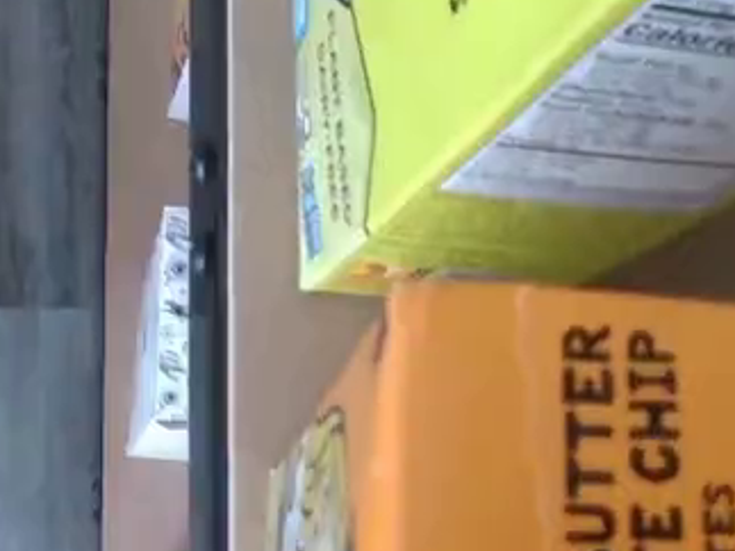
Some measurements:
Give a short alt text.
Sideways view of brightly colored food boxes on a shelf, with a lower shelf and grey wood-look floor at the left.
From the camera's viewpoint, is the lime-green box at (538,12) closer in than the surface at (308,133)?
Yes.
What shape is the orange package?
It is a rectangular box.
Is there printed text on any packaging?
Yes, there is printed text on the packaging.
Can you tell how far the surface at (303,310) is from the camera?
Roughly 27.0 centimeters.
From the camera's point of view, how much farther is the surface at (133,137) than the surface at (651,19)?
Just about 80.4 centimeters.
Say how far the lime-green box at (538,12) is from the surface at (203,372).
About 15.6 centimeters.
